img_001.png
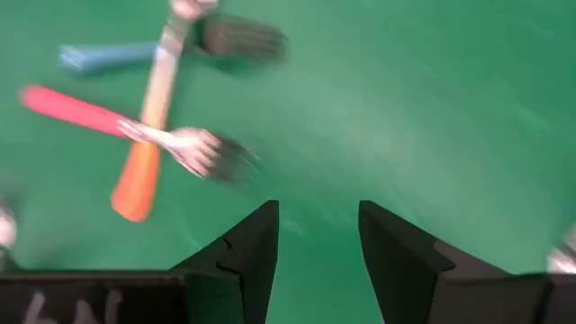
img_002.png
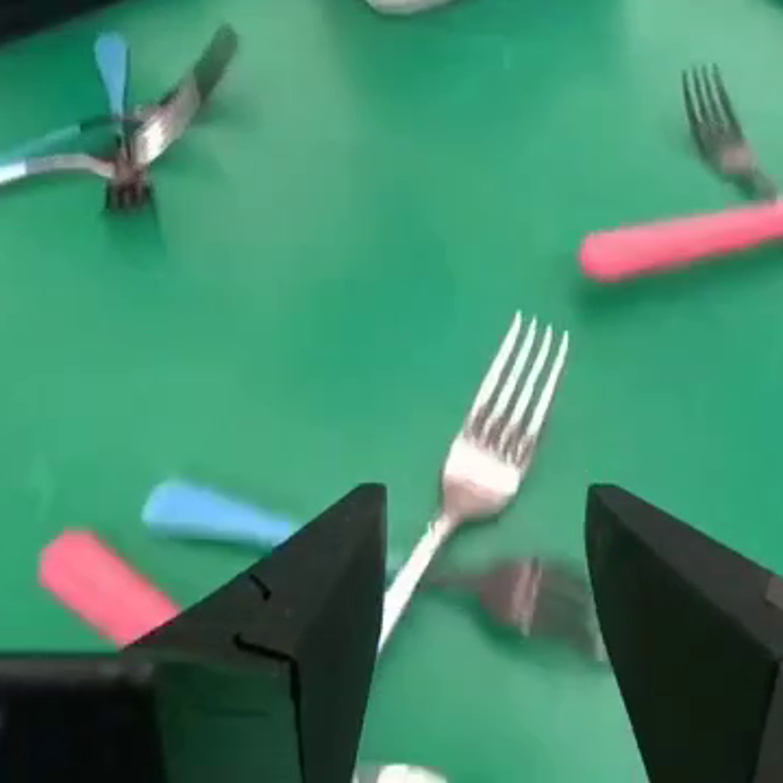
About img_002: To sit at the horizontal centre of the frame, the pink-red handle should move left.
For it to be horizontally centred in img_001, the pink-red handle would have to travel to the right.
